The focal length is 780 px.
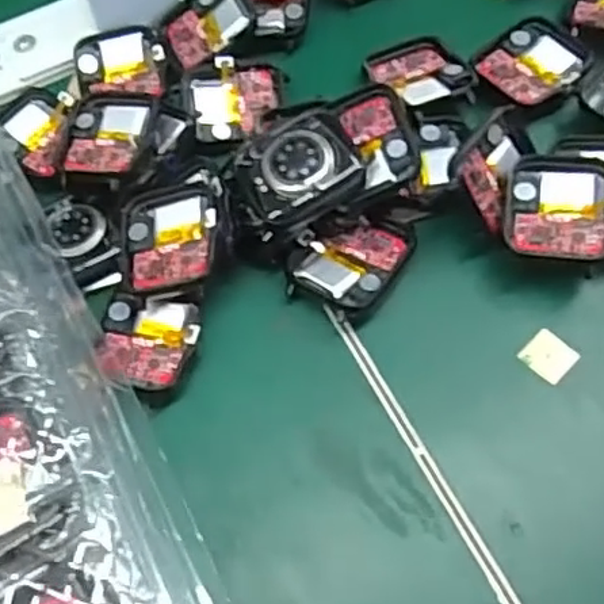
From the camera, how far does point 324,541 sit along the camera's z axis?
254 millimetres

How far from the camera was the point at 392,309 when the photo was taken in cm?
29.2

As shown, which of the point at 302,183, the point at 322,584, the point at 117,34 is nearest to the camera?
the point at 322,584

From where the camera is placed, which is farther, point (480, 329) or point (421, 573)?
point (480, 329)

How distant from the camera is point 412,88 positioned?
1.065 feet

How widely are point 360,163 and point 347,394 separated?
82 mm

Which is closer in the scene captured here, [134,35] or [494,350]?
[494,350]

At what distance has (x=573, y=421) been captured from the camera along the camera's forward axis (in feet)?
0.889

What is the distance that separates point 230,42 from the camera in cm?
32.7

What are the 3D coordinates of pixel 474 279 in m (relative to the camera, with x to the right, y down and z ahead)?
(0.064, -0.008, 0.296)

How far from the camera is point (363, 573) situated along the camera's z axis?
24.9cm

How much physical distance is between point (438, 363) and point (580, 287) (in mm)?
61

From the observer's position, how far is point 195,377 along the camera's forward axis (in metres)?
0.280

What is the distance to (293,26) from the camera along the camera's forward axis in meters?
0.343

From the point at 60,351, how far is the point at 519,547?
16.0 cm

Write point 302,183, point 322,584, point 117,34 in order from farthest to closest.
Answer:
point 117,34 > point 302,183 > point 322,584

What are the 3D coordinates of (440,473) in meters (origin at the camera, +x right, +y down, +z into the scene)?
(0.046, 0.057, 0.263)

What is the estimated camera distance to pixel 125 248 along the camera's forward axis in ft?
0.943

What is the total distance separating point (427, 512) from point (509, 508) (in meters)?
0.027

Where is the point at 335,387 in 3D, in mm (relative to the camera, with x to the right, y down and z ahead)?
(12, 30, 278)

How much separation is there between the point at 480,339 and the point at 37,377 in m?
0.154

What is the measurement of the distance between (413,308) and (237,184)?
0.260 feet
